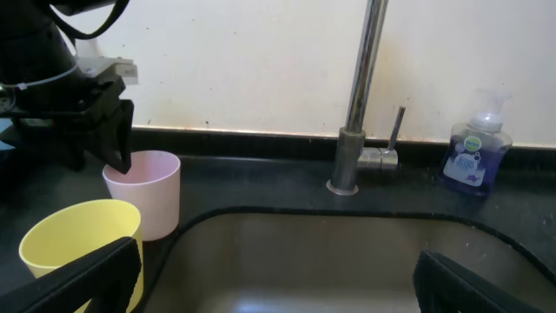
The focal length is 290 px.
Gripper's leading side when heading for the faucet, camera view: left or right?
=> right
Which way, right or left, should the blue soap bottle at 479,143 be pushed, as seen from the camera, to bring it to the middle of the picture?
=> left
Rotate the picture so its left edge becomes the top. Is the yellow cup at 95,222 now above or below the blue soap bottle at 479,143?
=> above
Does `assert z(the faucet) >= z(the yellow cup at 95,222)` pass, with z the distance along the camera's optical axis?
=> yes
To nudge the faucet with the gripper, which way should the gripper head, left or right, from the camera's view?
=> right
